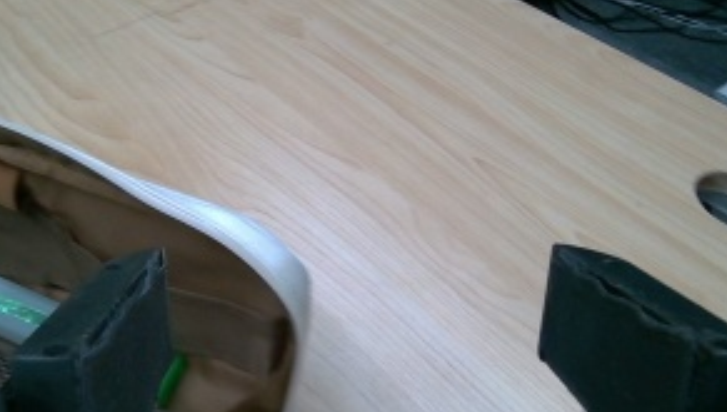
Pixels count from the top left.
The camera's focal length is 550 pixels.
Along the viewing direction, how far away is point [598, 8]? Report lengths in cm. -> 182 centimeters
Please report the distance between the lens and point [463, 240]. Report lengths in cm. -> 31 centimeters
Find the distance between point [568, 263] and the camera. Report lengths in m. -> 0.09 meters
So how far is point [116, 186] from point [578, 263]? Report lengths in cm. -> 15 centimeters
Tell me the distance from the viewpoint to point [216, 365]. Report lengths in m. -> 0.23 meters
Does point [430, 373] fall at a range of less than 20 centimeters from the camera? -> no
